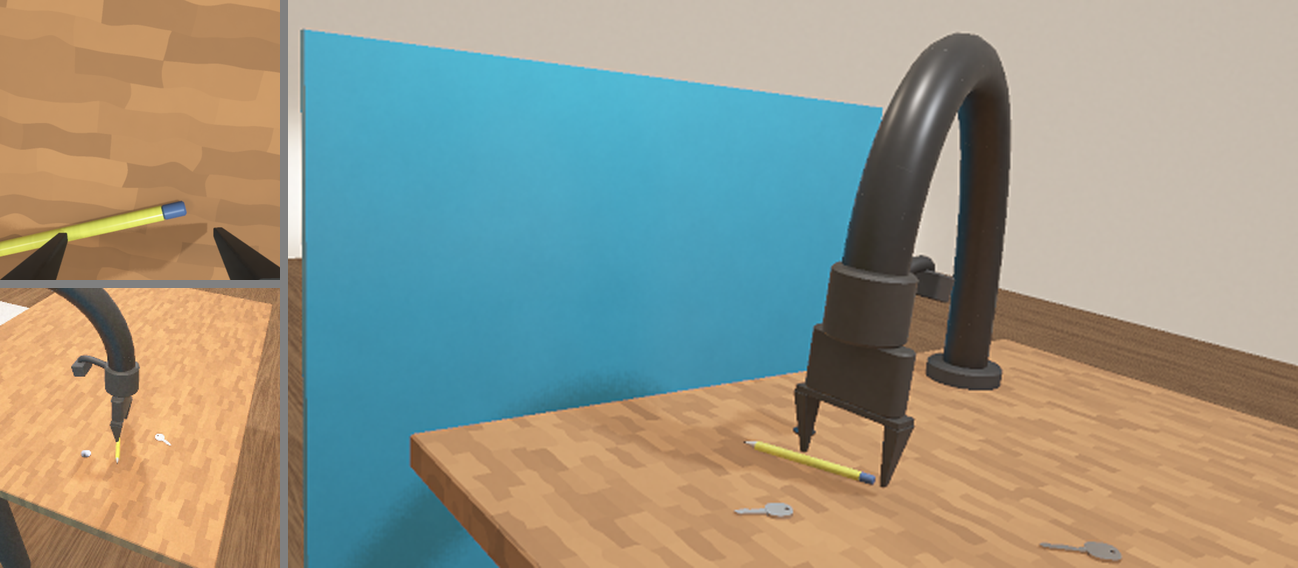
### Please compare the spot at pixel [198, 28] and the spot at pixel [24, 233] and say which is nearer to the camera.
The spot at pixel [198, 28] is nearer.

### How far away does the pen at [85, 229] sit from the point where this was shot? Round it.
It's 0.15 m away.

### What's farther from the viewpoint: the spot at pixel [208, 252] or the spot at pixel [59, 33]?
The farther one is the spot at pixel [208, 252].

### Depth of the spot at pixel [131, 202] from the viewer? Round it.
Somewhere near 0.15 m.

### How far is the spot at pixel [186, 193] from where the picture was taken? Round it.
0.15 m or so.

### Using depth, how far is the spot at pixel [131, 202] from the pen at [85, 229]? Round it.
My estimate is 0.03 m.

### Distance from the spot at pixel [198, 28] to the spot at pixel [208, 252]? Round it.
They're about 0.12 m apart.

